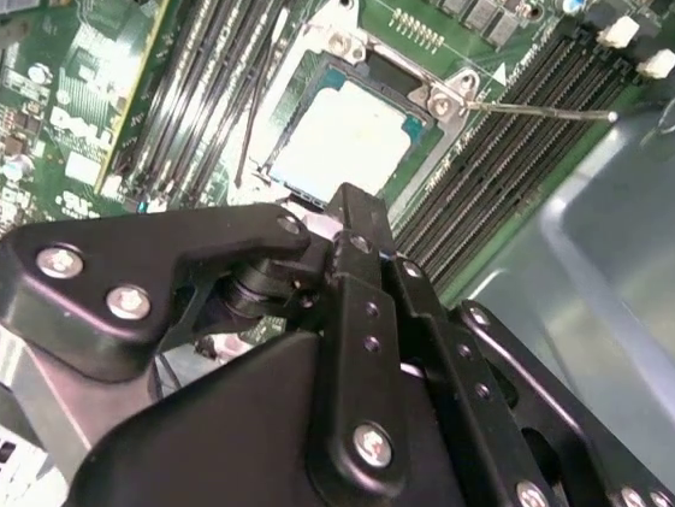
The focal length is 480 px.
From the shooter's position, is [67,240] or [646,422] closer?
[67,240]

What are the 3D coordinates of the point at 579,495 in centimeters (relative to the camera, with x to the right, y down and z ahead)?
(4.6, 4.6, 9.2)

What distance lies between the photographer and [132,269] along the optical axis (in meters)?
0.077

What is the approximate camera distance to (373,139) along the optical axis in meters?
0.193

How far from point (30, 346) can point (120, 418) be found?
1.7 centimetres

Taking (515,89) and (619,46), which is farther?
(515,89)

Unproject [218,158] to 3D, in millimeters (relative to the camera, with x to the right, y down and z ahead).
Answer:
(-52, -41, 204)

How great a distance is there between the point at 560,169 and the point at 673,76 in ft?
0.169

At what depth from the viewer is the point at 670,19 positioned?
0.177 meters

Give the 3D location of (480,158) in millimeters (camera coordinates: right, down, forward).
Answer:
(61, -41, 205)

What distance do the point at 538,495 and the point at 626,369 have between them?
0.100 m

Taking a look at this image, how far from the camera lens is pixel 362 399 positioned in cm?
7.2

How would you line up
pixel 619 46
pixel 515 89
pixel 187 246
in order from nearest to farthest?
pixel 187 246 < pixel 619 46 < pixel 515 89

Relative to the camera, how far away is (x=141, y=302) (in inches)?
2.82

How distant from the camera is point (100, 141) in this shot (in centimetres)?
20.1

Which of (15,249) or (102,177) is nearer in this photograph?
(15,249)

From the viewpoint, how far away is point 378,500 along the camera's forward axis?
6.1 cm

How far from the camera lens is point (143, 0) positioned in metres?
0.166

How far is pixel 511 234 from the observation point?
0.226 meters

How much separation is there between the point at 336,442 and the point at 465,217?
0.173m

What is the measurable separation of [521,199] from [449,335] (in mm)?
131

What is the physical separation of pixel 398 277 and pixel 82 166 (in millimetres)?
160

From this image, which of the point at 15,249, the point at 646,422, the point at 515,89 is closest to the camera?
the point at 15,249
